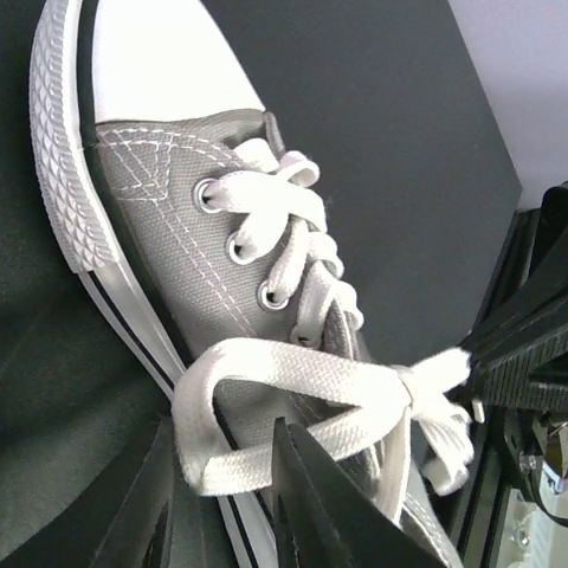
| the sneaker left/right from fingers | Left: 9 millimetres. |
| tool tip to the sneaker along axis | 42 millimetres. |
